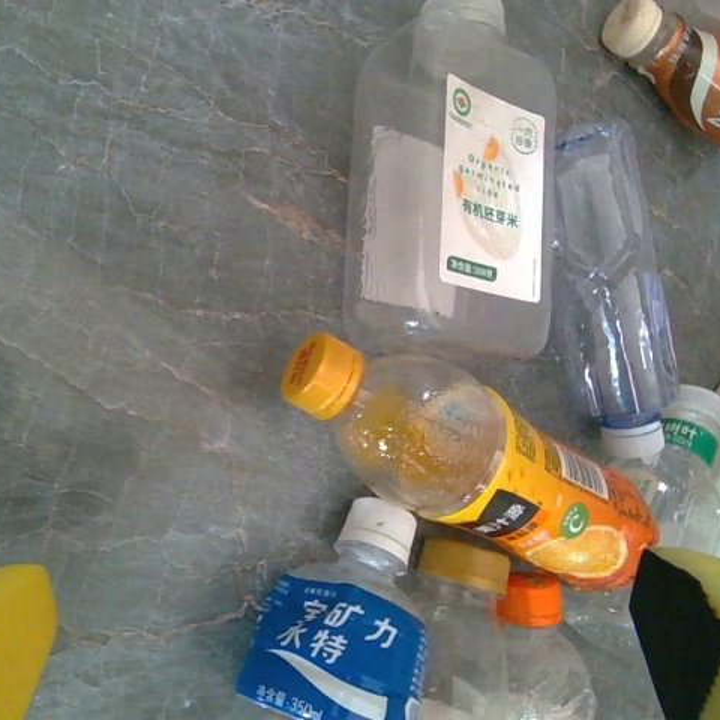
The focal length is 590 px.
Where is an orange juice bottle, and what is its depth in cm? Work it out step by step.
Position in the image: (428, 435)
Opposite edges: (431, 518), (503, 401)
Size in pixels = sqrt((503 - 431)^2 + (518 - 401)^2) = 137 px
Physical size: about 5.6 cm
Depth = focal length * physical size / size in pixels = 590 * 5.6 / 137 = 24.1 cm
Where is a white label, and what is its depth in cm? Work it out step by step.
Position in the image: (492, 183)
Opposite edges: (489, 293), (495, 98)
Size in pixels = sqrt((495 - 489)^2 + (293 - 98)^2) = 195 px
Physical size: about 8.5 cm
Depth = focal length * physical size / size in pixels = 590 * 8.5 / 195 = 25.7 cm
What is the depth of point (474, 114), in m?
0.245
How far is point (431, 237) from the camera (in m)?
0.228
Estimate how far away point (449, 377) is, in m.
0.237
